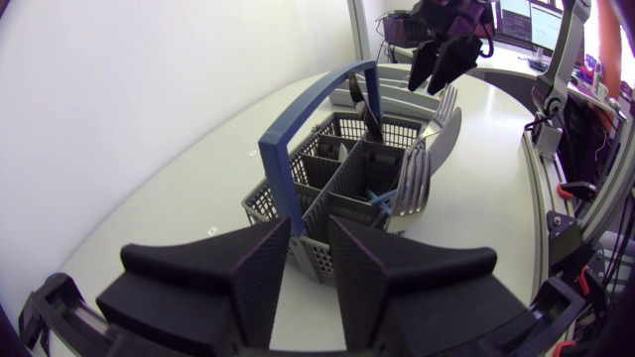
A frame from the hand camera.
estimated depth of the point at (x=437, y=25) (mm): 246
point-to-point distance the point at (x=140, y=184)–the point at (x=240, y=41) (mm): 605
camera-to-point at (x=190, y=128) distance (mm): 659
estimated depth of the point at (x=283, y=329) (mm): 213
the point at (x=140, y=184) depth from viewpoint (mm): 549
nearer to lens (the point at (x=453, y=169) / the point at (x=128, y=162)): point at (x=453, y=169)
